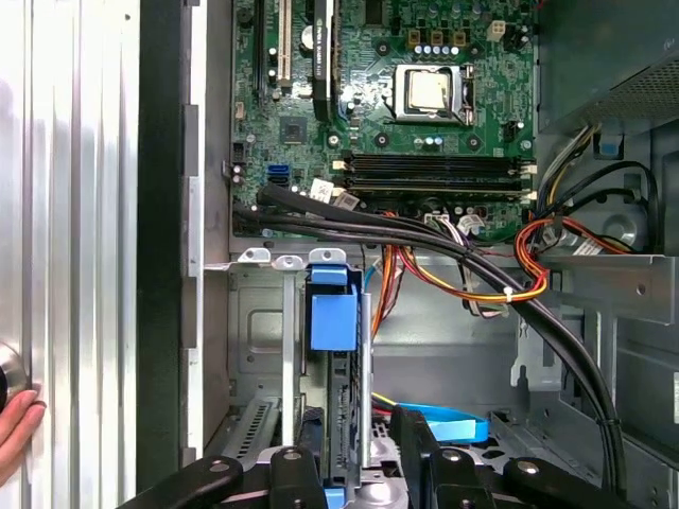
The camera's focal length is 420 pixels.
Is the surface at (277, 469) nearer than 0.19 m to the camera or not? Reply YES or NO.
YES
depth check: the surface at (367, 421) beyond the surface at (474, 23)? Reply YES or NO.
NO
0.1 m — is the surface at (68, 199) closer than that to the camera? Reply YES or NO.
NO
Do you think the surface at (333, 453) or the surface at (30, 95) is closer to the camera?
The surface at (333, 453)
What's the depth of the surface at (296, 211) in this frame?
0.274 m
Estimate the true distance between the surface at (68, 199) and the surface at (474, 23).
0.366 m
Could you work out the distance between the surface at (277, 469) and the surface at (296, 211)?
0.190 m
